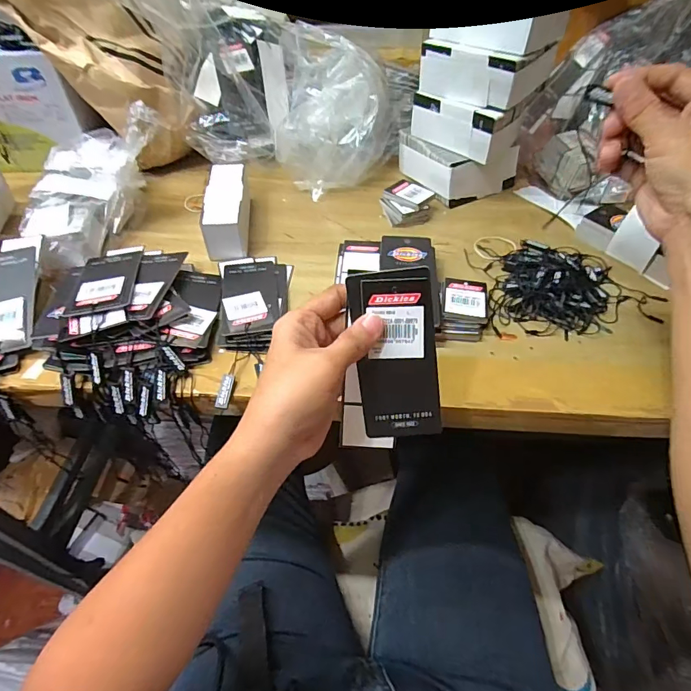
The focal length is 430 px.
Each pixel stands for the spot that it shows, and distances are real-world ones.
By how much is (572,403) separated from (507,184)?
0.330 metres

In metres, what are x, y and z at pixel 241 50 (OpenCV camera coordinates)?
(-0.129, -0.368, 0.541)

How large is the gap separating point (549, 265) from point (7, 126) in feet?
2.116

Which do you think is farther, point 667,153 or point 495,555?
point 495,555

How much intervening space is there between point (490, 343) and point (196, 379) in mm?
248

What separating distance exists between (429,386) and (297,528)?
29.5 centimetres

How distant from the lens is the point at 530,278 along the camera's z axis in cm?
41.4

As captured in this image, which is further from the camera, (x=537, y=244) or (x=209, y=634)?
(x=537, y=244)

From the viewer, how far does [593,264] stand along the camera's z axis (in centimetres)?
43.7

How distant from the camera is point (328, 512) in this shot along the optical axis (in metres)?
0.662

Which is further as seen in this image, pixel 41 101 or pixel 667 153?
pixel 41 101

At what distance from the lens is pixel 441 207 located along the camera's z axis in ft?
1.703

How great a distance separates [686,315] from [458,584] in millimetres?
307

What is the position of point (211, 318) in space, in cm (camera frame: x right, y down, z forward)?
(-11.7, -2.3, 37.9)

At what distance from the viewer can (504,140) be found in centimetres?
50.5

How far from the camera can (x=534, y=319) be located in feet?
1.292

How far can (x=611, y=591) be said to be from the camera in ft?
2.450

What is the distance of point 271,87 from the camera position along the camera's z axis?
552mm

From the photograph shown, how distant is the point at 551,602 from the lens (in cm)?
51.4

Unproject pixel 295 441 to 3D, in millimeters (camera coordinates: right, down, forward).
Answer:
(-27, 52, 237)

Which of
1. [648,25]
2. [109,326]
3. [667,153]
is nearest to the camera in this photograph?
[667,153]

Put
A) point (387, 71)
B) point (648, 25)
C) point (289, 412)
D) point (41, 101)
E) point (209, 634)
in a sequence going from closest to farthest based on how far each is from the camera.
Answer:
point (289, 412), point (209, 634), point (648, 25), point (41, 101), point (387, 71)

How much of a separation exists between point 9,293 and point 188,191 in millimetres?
235
